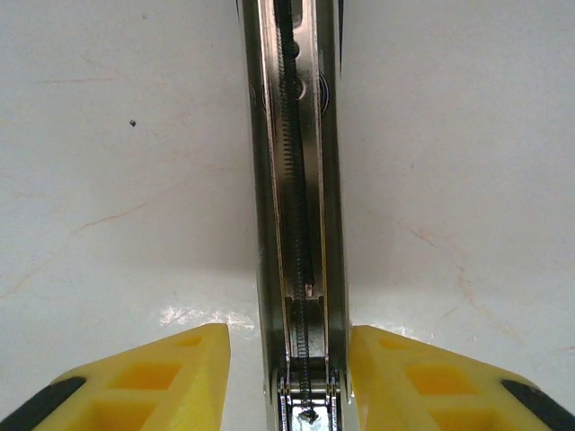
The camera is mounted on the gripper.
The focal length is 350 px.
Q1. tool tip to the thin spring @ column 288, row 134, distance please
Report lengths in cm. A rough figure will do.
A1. Approximately 5 centimeters.

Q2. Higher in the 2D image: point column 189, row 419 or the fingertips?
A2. The fingertips.

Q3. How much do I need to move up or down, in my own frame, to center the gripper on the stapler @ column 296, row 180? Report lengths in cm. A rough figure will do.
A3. 4 centimeters up.

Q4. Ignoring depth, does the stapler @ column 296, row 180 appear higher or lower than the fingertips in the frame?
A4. Higher.

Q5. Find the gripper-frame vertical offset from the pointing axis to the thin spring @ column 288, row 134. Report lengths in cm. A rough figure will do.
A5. 5 centimeters up.

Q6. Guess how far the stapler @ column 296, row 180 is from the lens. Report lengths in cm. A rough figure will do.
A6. Approximately 8 centimeters.

